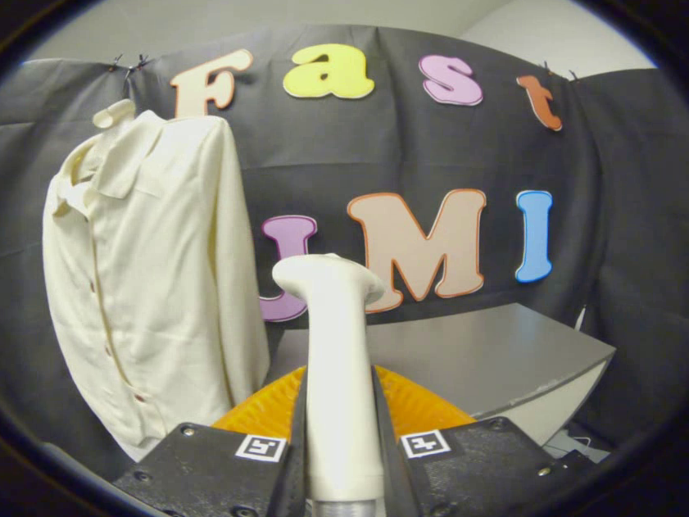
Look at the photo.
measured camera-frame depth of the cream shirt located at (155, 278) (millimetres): 238
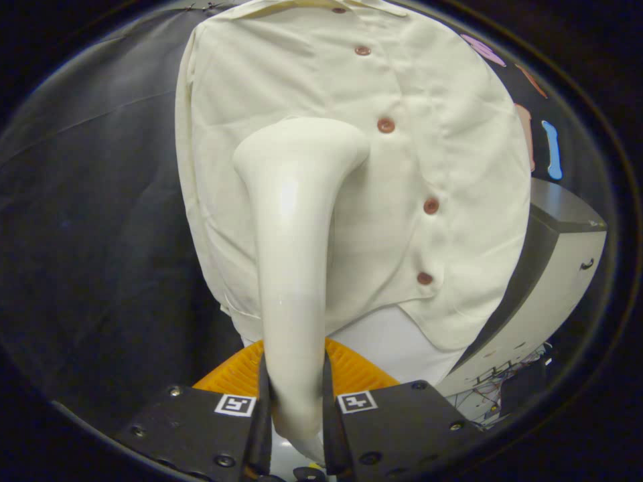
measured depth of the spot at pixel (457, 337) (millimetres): 211
